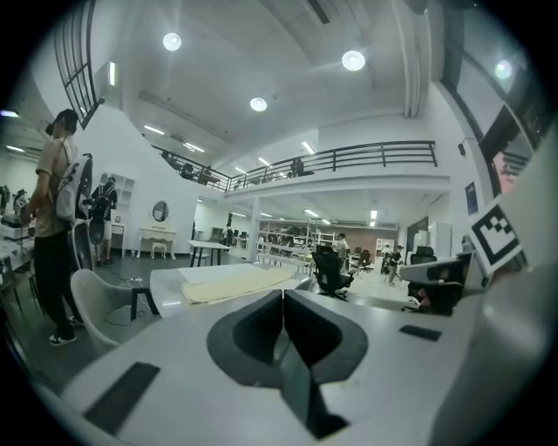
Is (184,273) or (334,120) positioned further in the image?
(334,120)

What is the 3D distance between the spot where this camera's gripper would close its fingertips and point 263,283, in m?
0.887

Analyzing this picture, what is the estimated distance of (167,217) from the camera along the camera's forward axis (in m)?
3.110

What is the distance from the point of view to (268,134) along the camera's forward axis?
5078mm

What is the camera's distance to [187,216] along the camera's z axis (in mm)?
3610

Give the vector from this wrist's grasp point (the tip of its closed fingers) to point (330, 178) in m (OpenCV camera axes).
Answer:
(1.204, -1.188, 2.964)

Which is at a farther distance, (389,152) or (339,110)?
(339,110)

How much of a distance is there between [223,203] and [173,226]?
3.202 metres

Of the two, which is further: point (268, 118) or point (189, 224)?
point (268, 118)

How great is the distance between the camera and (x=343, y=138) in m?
3.305

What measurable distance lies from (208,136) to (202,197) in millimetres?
3650

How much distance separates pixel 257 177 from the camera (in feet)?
17.861

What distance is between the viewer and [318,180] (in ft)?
10.763

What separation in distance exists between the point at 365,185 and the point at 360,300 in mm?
2787

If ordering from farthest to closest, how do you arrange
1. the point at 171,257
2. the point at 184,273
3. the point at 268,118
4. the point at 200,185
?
the point at 200,185 → the point at 268,118 → the point at 171,257 → the point at 184,273

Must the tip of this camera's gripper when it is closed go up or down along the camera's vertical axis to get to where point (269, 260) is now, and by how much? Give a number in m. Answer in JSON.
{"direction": "down", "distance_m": 1.503}

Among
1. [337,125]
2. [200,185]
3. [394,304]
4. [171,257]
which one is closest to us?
[394,304]

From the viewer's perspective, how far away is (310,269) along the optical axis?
383.2cm

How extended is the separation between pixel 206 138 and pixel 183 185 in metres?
4.534

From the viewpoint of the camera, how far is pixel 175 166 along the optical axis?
4.429 metres

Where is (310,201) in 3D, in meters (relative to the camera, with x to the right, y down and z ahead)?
(1.032, -0.792, 4.635)

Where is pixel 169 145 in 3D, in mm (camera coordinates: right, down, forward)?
(-6768, -4750, 5792)

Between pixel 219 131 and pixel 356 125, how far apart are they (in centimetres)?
616.0

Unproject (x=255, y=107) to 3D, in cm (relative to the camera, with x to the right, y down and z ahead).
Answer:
(-84.3, -363.3, 328.6)

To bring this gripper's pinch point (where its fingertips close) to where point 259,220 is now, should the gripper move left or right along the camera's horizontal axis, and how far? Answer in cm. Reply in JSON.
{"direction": "left", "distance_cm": 83.0}

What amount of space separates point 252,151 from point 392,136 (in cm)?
555.6

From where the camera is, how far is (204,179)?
18.128 ft
